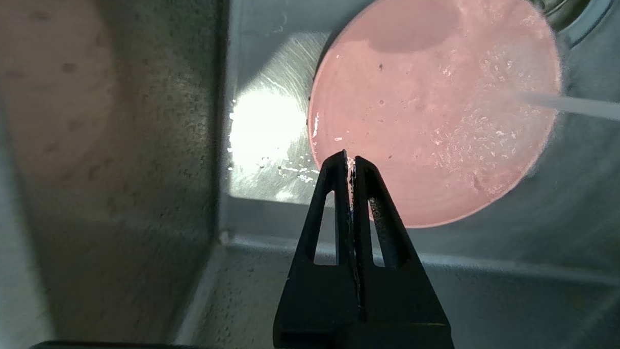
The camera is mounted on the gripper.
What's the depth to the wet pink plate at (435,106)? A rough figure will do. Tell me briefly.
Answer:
I'd say 269 mm.
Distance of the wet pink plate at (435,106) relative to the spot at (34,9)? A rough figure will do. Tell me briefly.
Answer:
approx 250 mm
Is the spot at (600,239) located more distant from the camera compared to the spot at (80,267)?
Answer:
Yes.
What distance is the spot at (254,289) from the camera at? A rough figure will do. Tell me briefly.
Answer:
I'd estimate 291 mm.
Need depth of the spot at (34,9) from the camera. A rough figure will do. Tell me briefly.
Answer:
Roughly 97 mm from the viewpoint.
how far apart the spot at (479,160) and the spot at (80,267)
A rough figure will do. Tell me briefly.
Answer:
Approximately 297 mm.
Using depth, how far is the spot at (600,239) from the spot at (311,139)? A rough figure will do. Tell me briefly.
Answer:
Approximately 333 mm.
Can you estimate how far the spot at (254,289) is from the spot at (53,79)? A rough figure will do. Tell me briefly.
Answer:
Somewhere around 228 mm.
